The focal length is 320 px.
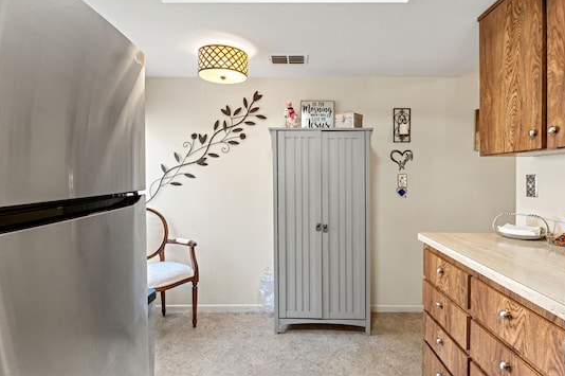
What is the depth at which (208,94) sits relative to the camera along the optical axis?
3.14m

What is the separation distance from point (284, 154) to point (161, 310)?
194cm

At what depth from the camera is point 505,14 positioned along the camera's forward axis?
154cm

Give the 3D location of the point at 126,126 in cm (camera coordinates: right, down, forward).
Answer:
(-39, -15, 81)

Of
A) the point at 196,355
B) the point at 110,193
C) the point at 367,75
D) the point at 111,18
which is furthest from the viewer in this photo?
the point at 367,75

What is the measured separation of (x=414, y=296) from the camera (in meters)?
3.10

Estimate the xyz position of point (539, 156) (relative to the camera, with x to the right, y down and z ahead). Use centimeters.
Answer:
(151, -19, 176)

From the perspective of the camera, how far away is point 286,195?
2.68m

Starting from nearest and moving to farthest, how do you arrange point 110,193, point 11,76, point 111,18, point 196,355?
point 11,76 < point 110,193 < point 111,18 < point 196,355

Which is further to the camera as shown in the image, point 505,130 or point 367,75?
point 367,75

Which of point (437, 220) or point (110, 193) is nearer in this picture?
point (110, 193)

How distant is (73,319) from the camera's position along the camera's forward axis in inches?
24.3

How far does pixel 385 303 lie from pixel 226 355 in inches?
63.4

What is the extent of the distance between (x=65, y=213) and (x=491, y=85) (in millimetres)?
2016

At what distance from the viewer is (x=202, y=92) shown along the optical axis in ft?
10.3

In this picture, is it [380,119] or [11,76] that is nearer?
[11,76]

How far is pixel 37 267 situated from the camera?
53 centimetres

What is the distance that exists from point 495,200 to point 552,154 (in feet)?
5.16

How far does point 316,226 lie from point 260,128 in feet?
3.70

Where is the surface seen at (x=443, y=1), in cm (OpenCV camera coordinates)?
(88, -101, 163)

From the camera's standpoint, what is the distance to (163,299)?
3.04 meters

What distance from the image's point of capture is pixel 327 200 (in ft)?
8.74

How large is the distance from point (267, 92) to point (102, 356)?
2.72 meters
